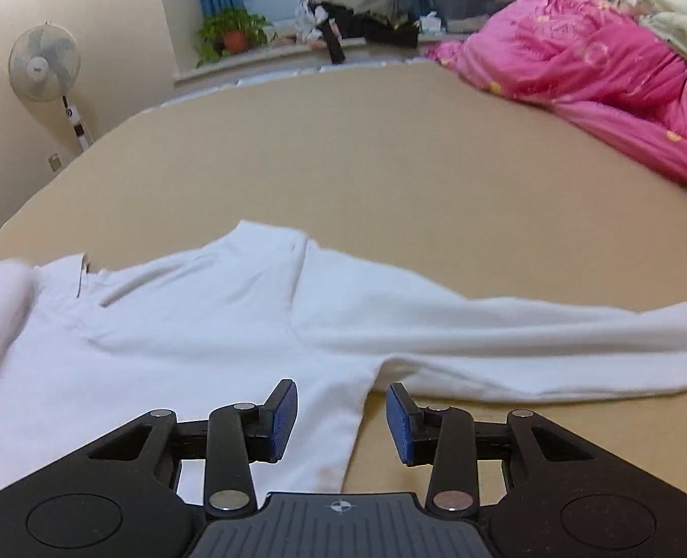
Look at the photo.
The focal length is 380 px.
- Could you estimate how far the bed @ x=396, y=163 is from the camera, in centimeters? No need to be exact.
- 53cm
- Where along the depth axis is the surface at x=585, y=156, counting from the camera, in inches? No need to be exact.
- 21in
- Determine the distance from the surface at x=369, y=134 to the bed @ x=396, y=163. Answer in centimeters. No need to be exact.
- 14cm
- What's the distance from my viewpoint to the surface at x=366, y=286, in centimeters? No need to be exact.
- 31cm
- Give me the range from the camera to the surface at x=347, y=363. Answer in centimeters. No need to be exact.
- 26cm
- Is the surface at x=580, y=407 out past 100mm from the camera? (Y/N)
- Y
